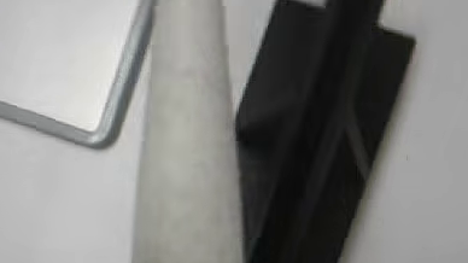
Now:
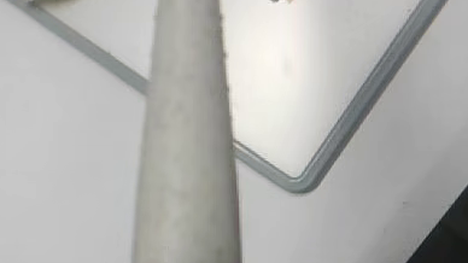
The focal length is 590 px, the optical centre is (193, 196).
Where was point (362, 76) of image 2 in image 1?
[124, 24]
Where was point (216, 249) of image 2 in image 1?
moved
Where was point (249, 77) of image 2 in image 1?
[25, 50]
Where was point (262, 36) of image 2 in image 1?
[27, 11]
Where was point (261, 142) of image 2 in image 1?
[51, 106]
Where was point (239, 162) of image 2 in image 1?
[37, 132]
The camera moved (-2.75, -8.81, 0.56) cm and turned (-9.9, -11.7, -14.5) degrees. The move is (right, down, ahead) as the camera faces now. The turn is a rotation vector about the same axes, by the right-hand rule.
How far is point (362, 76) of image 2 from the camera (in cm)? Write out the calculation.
In image 1: (124, 24)
Lens distortion: small
Without the rotation = (124, 24) rotated by (9.9, 11.7, 14.5) degrees = (306, -91)
Disparity in y = -91 − 76 = -167 px
Pixels from centre = -91 − 196 = -287 px
Depth = (focal length × move down − pixels from centre × move ahead) / disparity = (590 × (-8.81) − (-287) × 0.56) / (-167) = (-5197.9 − (-160.72)) / (-167) = -5037.18 / (-167) = 30.2 cm
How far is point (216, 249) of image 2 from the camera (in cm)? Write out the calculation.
In image 1: it moved, so can't triangulate
Depth by eye ≈ 9.5 cm
